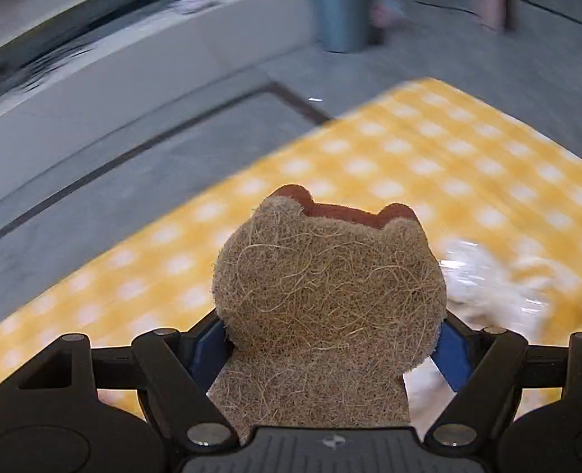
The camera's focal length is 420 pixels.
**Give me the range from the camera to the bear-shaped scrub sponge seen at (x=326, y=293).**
~115 millimeters

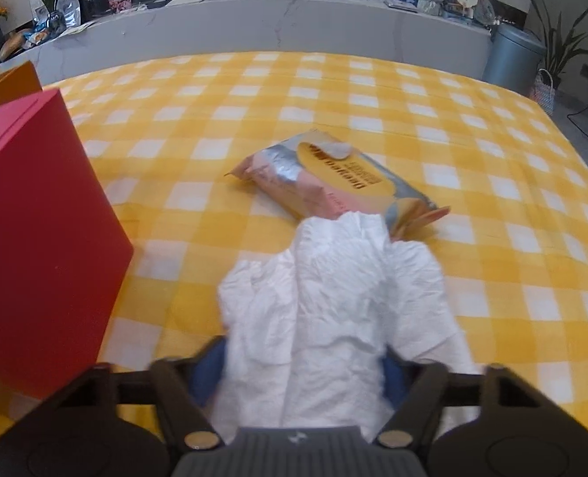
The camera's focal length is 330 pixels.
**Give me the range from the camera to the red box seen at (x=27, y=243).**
~96 millimeters

